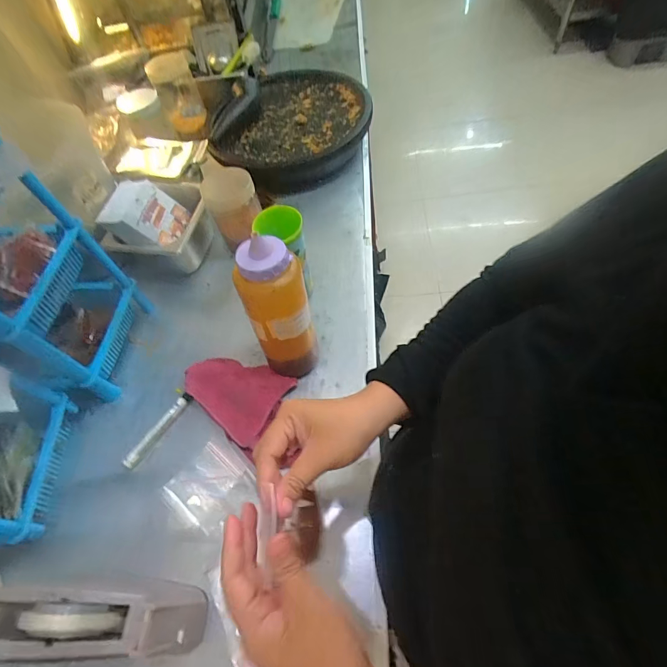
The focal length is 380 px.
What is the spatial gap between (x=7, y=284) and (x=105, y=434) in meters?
0.252

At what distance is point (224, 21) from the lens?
0.935m

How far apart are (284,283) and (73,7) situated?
1.048 m

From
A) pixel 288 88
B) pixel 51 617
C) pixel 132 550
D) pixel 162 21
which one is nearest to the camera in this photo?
pixel 51 617

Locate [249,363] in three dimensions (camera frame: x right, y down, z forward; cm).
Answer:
(-13.9, 5.0, 63.4)

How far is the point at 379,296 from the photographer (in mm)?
1445

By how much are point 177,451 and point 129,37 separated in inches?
42.73

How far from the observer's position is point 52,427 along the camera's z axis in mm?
562

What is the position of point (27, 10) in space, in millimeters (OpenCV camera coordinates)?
(-670, -707, 841)

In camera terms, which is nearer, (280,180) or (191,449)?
(191,449)

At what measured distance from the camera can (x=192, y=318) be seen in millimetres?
703

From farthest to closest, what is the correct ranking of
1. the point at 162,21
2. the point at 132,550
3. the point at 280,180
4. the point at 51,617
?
the point at 162,21 > the point at 280,180 > the point at 132,550 > the point at 51,617

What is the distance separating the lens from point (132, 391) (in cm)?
61.8

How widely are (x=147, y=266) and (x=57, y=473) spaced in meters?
0.368

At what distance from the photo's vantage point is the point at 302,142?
83.7 cm

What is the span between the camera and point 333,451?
313 mm

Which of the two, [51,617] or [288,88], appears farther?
[288,88]

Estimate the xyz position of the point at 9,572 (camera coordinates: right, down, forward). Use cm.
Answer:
(-41.0, 30.2, 48.7)

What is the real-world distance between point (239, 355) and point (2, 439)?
0.328 metres

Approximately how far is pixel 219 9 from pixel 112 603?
1.168m

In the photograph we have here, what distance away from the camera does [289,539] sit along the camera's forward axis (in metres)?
0.274

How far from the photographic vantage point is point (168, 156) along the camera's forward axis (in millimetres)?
764

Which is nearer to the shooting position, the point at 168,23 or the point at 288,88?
the point at 288,88
